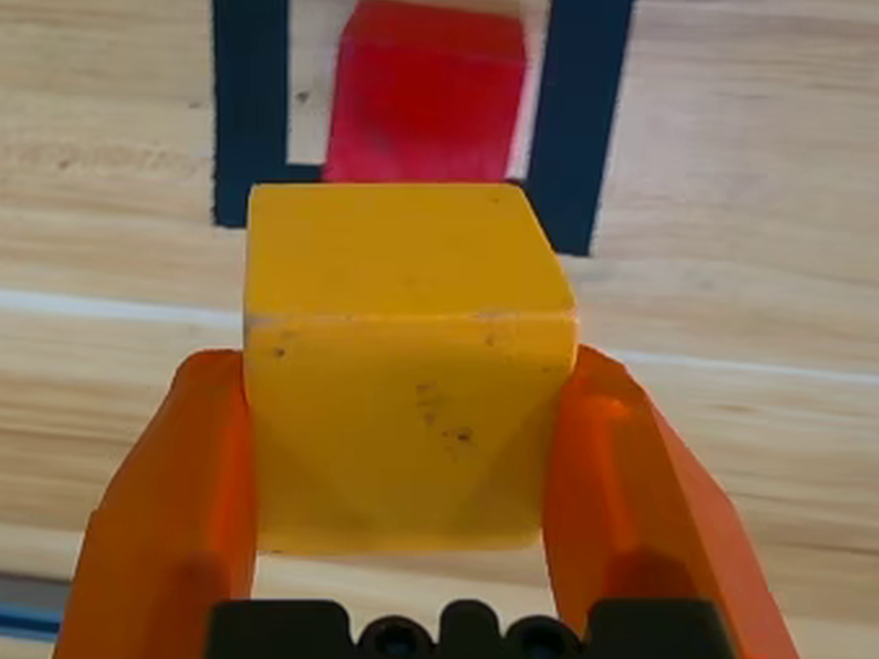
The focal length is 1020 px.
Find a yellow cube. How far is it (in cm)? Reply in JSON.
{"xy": [409, 303], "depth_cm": 12.6}
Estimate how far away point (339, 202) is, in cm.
14.5
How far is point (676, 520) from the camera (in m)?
0.104
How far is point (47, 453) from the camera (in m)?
0.327
